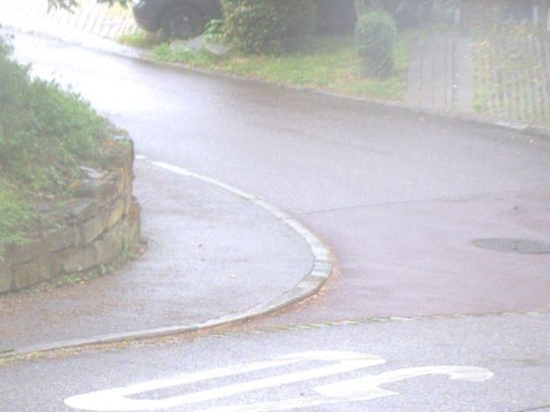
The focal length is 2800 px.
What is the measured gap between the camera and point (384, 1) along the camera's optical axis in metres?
37.4

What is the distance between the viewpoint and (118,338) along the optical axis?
18058 mm

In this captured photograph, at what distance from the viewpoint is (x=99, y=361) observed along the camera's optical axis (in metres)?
17.2

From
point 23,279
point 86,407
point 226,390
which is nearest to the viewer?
point 86,407

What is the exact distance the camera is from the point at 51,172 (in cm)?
2257

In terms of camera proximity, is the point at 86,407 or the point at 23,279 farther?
the point at 23,279

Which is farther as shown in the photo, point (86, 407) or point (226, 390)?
point (226, 390)

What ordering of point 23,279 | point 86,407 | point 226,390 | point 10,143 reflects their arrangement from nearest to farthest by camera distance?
point 86,407, point 226,390, point 23,279, point 10,143

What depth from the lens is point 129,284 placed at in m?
21.8

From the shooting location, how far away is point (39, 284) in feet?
66.9

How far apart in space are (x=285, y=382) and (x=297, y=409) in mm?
1214

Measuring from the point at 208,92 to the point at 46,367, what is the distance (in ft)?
61.8

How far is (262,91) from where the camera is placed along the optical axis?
35604 millimetres

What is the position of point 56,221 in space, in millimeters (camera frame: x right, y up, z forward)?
(-1652, -117, 21191)

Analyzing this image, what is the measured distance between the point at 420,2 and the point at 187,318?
64.7 ft

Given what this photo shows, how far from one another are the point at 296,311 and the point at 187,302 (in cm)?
85

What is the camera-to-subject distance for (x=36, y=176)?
22.4 m

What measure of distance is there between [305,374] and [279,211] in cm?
968

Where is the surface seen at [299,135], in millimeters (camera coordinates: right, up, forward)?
(279, 802, 32008)

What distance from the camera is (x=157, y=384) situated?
1608 cm

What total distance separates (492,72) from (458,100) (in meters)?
1.67

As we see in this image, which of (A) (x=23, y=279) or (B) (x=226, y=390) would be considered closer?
(B) (x=226, y=390)

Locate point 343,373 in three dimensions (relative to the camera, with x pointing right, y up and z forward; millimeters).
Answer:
(416, -1022, 17223)
